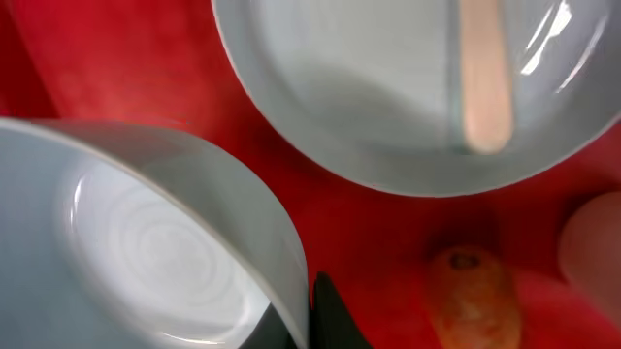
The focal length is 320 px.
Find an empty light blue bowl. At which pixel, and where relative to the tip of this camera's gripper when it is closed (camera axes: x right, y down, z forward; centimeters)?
(146, 241), offset (-6.2, -0.8, 2.4)

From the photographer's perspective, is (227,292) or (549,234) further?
(549,234)

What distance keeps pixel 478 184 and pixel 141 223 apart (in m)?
0.138

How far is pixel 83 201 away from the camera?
0.118 metres

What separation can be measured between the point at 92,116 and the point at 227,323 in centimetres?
12.0

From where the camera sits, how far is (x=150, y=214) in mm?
115

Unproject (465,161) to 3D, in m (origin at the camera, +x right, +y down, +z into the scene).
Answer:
(0.070, -0.007, 0.143)

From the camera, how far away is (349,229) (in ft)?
0.530

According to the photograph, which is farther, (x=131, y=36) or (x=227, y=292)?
(x=131, y=36)

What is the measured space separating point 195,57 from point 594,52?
17.5cm

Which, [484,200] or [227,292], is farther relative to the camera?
[484,200]

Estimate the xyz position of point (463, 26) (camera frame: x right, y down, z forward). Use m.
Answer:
(0.065, -0.064, 0.133)

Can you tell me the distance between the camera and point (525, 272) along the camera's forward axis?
0.162 metres

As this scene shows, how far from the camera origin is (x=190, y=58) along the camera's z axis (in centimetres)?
14.8

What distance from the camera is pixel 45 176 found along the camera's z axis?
4.25 inches

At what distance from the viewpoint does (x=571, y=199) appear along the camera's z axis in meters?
0.153

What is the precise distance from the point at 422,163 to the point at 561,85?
0.068 meters

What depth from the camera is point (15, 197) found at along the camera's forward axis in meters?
0.103
